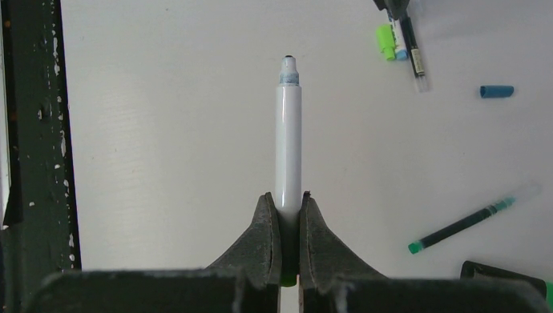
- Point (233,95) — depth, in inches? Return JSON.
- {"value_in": 13.4}
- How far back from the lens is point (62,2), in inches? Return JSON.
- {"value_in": 14.0}
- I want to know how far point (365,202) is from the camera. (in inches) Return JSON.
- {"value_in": 12.7}
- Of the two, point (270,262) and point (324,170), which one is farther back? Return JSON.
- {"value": "point (324,170)"}
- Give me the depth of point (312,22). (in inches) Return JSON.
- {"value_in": 14.1}
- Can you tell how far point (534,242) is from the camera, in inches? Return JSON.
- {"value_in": 12.5}
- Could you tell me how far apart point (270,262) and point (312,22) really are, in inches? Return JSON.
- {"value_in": 12.7}
